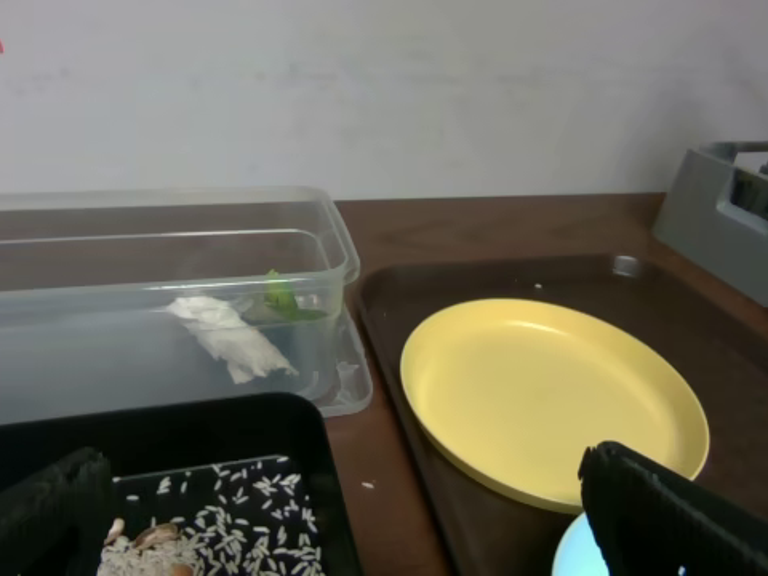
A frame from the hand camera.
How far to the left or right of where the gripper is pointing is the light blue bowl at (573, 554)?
right: 9.3 cm
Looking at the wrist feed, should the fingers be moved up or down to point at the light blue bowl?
down
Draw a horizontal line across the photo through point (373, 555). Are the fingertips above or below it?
above
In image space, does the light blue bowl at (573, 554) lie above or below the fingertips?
below
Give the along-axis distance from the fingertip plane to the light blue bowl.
about 6.9 cm
